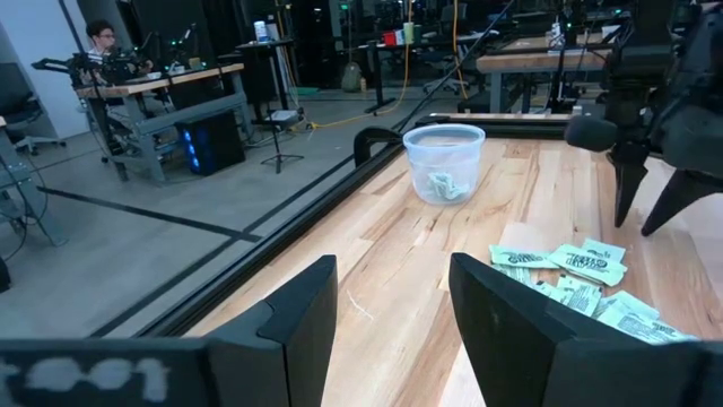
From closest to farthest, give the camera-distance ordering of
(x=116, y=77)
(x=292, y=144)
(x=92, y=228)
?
(x=92, y=228) → (x=116, y=77) → (x=292, y=144)

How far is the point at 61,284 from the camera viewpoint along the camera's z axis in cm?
188.5

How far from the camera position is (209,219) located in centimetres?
238.1

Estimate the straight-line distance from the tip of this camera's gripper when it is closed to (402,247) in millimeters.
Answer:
301

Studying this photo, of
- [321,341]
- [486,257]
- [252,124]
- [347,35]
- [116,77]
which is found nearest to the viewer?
[321,341]

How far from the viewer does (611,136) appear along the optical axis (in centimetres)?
34.5

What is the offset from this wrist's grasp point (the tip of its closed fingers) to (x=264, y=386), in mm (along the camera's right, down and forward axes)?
(-23, 4, -62)

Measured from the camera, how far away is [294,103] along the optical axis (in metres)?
4.542

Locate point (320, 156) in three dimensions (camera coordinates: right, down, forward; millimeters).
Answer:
(-393, -459, 3265)

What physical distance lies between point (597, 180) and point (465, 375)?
385mm

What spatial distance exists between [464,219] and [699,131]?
228mm

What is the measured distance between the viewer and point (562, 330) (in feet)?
0.203

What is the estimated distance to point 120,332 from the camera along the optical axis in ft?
4.913

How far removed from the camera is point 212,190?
2837 mm

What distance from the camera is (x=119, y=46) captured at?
324.3cm

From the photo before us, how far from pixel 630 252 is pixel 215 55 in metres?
3.635

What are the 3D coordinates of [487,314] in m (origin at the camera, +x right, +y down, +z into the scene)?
(0.027, 0.024, 0.081)

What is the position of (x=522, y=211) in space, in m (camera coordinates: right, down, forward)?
(0.195, 0.005, 0.449)

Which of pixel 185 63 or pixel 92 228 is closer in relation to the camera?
pixel 92 228

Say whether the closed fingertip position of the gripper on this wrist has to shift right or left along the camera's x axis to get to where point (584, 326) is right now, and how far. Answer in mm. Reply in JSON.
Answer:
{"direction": "right", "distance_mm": 29}

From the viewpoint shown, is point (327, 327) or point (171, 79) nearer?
point (327, 327)

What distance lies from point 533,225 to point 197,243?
6.737ft

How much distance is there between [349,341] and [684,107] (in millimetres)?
347

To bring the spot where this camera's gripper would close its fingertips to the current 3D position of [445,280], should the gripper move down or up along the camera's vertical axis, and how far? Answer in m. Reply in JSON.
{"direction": "down", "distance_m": 0.050}

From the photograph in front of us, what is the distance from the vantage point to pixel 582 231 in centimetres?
39.7

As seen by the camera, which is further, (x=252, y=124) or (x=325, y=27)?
(x=325, y=27)

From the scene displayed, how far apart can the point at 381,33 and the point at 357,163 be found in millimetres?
4051
